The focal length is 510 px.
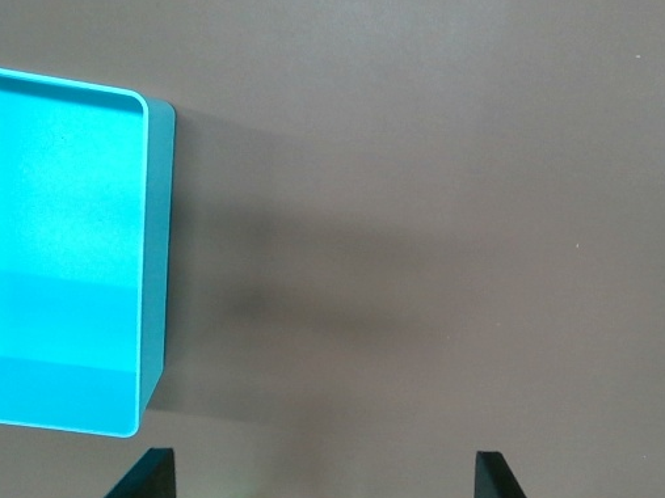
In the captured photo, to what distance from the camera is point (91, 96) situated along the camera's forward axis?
500 mm

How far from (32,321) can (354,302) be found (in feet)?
1.157

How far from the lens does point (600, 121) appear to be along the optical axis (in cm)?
50.1

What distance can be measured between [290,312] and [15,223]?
0.296 metres

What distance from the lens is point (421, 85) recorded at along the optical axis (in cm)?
49.5

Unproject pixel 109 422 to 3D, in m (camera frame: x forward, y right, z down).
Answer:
(0.496, -0.216, 0.169)

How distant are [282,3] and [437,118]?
180 millimetres

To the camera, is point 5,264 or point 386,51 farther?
point 5,264

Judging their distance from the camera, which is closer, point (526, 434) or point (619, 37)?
point (619, 37)

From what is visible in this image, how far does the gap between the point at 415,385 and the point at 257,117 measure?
0.345 m

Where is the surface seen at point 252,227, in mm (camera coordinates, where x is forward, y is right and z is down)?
(536, -83, -22)

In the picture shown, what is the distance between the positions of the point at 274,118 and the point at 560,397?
0.459 meters

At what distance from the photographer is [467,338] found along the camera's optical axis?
0.570 m

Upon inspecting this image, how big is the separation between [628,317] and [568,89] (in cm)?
26.8

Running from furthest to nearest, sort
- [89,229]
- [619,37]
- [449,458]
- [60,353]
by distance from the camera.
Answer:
[449,458] > [60,353] > [89,229] > [619,37]

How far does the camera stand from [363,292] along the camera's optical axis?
0.555 m

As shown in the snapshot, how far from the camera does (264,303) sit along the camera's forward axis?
1.837ft

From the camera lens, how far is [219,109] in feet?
1.652

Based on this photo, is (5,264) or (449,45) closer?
(449,45)

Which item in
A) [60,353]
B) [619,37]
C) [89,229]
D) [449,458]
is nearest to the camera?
[619,37]

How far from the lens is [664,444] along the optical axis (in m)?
0.609

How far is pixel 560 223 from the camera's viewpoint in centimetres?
53.1

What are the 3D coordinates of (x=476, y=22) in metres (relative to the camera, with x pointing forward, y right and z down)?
(0.479, 0.136, -0.213)
